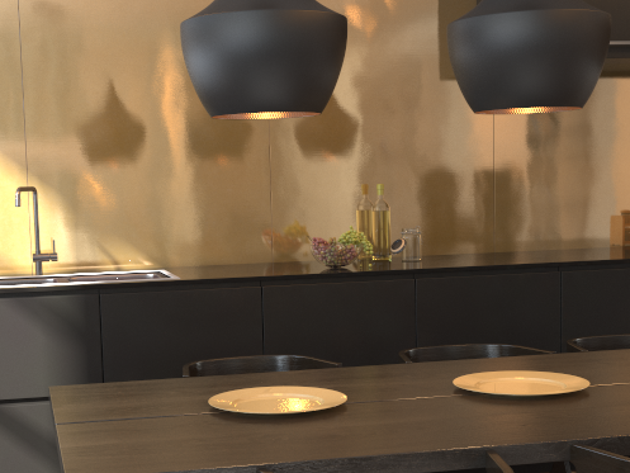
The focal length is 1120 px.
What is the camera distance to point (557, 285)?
4677mm

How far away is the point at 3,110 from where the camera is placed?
474 cm

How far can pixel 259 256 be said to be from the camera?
5063 mm

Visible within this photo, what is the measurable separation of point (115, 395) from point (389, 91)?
2571mm

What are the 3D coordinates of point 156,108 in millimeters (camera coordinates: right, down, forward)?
(-694, -559, 4916)

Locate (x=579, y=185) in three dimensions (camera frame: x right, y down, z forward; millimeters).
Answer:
(1255, -236, 5458)

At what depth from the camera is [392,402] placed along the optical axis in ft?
9.38

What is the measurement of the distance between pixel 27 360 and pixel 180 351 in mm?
581

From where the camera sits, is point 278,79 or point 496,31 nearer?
point 278,79

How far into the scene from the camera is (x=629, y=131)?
5513mm

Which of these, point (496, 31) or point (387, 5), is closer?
point (496, 31)

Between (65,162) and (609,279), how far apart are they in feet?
7.71

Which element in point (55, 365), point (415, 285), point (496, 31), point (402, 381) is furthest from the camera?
point (415, 285)

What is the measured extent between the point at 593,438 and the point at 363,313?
2069 millimetres

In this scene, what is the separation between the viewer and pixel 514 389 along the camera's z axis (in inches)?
118

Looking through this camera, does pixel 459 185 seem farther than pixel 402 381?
Yes

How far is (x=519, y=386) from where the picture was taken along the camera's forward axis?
10.0 ft

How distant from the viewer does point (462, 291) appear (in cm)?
457

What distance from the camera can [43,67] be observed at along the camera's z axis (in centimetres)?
478

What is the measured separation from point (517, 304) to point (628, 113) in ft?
4.57

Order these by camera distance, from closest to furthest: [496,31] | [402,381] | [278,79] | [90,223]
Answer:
1. [278,79]
2. [496,31]
3. [402,381]
4. [90,223]

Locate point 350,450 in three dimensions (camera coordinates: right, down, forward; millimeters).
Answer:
(75, 452, 2352)

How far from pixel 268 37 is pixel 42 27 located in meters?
2.45
